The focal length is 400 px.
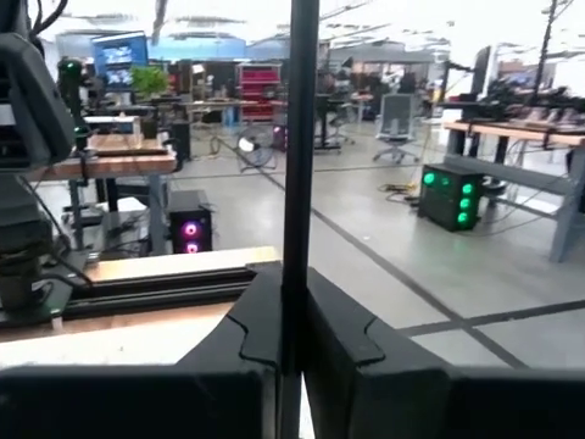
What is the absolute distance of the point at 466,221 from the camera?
3.280 meters

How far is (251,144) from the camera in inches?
214.32

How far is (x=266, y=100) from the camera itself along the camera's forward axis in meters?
5.518

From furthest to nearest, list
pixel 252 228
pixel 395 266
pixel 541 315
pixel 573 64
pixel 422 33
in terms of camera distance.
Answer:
pixel 422 33 → pixel 573 64 → pixel 252 228 → pixel 395 266 → pixel 541 315

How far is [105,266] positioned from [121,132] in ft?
5.595

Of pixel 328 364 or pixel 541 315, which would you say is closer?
pixel 328 364

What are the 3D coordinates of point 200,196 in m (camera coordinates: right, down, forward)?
(-0.553, -0.135, 2.325)

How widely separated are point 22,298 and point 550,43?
4604 millimetres

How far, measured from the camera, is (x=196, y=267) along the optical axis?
0.649 m

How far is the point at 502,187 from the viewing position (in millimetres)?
3488

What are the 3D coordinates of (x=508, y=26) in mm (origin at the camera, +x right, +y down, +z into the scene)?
(2122, -1909, 4089)

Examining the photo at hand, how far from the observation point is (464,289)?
238.6 centimetres

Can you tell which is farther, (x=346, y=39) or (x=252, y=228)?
(x=346, y=39)

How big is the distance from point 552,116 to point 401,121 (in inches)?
93.29

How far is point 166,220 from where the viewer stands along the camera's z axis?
79.46 inches

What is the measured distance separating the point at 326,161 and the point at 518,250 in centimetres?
302.3

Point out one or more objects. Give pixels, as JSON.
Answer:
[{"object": "candle stick holders", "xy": [299, 146]}]

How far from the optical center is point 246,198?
13.125ft
